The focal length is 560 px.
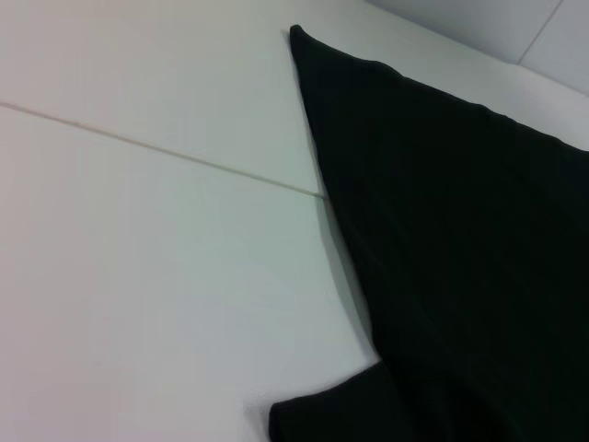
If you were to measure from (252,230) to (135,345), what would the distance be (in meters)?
0.106

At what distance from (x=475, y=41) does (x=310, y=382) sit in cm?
81.6

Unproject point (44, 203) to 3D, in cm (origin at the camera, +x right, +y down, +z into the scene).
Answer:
(-11.1, -1.0, 25.7)

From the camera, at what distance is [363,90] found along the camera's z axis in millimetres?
532

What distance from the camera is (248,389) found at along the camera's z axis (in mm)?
227

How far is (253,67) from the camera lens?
477mm

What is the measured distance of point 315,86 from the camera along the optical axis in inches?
19.51

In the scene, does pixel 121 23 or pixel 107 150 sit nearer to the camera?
pixel 107 150

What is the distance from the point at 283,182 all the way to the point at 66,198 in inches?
5.43

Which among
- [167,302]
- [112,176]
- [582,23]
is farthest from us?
[582,23]

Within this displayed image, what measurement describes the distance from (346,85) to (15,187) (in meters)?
0.344

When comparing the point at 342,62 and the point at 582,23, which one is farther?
the point at 582,23

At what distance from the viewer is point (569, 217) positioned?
0.509 meters

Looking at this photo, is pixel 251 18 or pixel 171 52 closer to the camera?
pixel 171 52

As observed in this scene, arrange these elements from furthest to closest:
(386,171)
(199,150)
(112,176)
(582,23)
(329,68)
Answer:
(582,23)
(329,68)
(386,171)
(199,150)
(112,176)

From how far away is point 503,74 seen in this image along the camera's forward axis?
0.851 metres

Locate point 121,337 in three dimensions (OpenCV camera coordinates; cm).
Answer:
(-6.5, 4.4, 21.9)

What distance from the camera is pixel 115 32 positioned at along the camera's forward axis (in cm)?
41.8

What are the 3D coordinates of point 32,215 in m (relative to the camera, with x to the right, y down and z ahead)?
(-0.112, -0.004, 0.248)

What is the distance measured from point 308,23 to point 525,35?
1.507 feet

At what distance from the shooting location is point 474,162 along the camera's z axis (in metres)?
0.516

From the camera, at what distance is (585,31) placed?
0.919 metres

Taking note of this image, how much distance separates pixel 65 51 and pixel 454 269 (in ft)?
0.939
